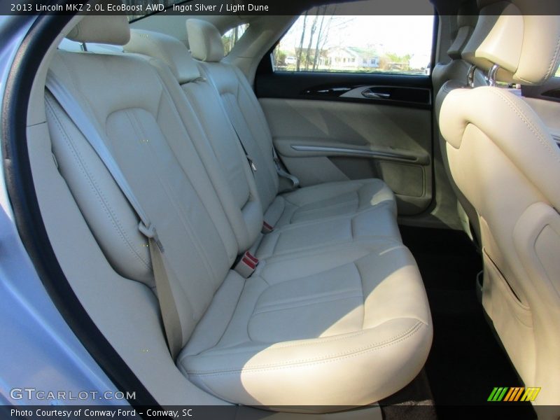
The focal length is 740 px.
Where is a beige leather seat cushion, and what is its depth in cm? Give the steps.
Location: (316, 330)
Edges: (177, 361), (427, 302)
Span in pixels = sqrt((427 - 177)^2 + (361 - 302)^2) = 257 px
True span: about 50.5 cm
Depth = focal length * true span / span in pixels = 740 * 50.5 / 257 = 145.4 cm
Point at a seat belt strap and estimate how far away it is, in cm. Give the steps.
Location: (136, 206)
Edges: (50, 71), (182, 344)
Span in pixels = sqrt((182 - 50)^2 + (344 - 71)^2) = 303 px
True span: about 55.9 cm
Depth = focal length * true span / span in pixels = 740 * 55.9 / 303 = 136.5 cm
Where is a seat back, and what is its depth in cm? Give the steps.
Location: (143, 167)
Edges: (76, 30), (205, 310)
Span in pixels = sqrt((205 - 76)^2 + (310 - 30)^2) = 308 px
True span: about 61.5 cm
Depth = focal length * true span / span in pixels = 740 * 61.5 / 308 = 147.8 cm
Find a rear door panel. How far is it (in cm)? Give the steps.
Location: (353, 129)
Edges: (256, 92), (431, 157)
Span in pixels = sqrt((431 - 256)^2 + (157 - 92)^2) = 187 px
True span: about 65.2 cm
Depth = focal length * true span / span in pixels = 740 * 65.2 / 187 = 258.0 cm
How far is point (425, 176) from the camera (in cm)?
253.8
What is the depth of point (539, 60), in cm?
144.7
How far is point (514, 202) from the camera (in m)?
1.423
